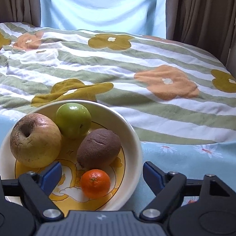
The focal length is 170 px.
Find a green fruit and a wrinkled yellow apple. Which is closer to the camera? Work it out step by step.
Green fruit: at (73, 120), depth ~ 23.4 cm
Wrinkled yellow apple: at (35, 140), depth ~ 18.9 cm
Compare the depths: 18.9 < 23.4
Closer: wrinkled yellow apple
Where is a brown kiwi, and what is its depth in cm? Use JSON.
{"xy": [98, 148], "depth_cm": 21.1}
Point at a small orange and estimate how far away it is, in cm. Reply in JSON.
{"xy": [95, 183], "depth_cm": 18.7}
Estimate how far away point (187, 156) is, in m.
0.243
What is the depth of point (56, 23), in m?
1.354
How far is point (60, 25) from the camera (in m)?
1.358
